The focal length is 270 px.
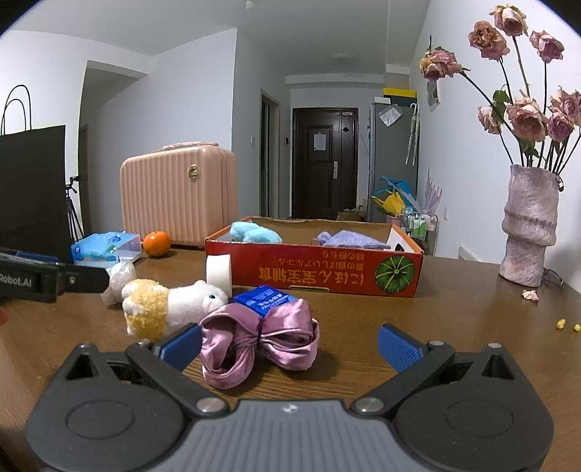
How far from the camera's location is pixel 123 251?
0.464 metres

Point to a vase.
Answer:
(528, 225)

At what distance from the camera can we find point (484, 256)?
0.985 meters

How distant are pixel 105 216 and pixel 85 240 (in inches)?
151.29

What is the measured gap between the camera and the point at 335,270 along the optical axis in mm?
376

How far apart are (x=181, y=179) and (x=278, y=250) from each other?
0.323 m

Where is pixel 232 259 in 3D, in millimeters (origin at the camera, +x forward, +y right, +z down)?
(396, -88, -4)

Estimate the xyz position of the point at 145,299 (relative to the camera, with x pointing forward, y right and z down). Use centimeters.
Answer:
(23.9, -14.5, 3.7)

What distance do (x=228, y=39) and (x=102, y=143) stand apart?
7.837 feet

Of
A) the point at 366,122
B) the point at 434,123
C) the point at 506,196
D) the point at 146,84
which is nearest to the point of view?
the point at 506,196

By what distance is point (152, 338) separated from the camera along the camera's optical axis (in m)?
0.238

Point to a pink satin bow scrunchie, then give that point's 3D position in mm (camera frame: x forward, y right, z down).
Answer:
(258, 341), at (232, -30, 71)

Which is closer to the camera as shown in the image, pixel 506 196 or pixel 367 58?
pixel 506 196

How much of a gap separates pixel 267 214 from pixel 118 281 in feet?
12.231

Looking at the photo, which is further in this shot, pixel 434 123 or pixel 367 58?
pixel 367 58

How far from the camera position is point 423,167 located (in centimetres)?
233.2

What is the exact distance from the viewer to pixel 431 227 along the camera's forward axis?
1789mm

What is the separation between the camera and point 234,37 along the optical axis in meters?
2.179

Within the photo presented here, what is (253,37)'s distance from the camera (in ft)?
7.937
